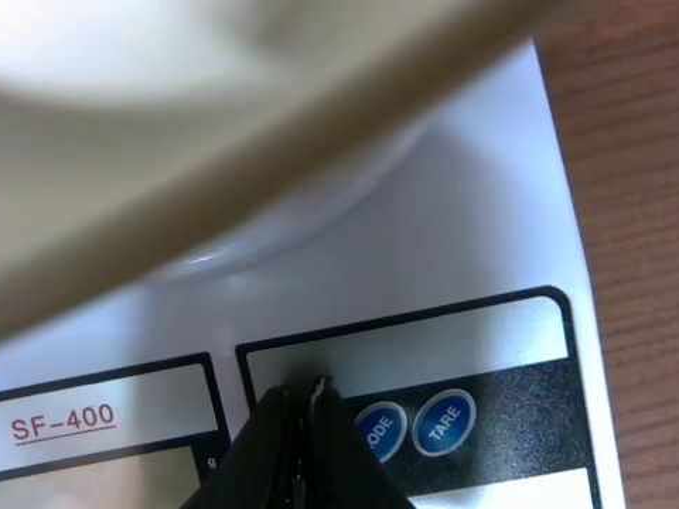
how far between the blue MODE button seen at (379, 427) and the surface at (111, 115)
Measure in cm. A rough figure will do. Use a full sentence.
A string stretched from the blue MODE button seen at (379, 427) to the surface at (111, 115) would measure 8 cm.
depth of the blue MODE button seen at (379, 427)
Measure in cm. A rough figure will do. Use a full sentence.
From the viewpoint of this photo, the blue MODE button seen at (379, 427) is 10 cm away.
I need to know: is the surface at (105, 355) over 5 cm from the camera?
yes
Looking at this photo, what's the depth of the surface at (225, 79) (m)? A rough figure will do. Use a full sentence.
The camera sees the surface at (225, 79) at a depth of 0.09 m.
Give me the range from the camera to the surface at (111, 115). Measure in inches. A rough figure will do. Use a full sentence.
In this image, the depth of the surface at (111, 115) is roughly 4 in.
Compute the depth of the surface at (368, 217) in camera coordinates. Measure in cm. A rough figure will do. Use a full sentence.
Measured from the camera, the surface at (368, 217) is 9 cm away.
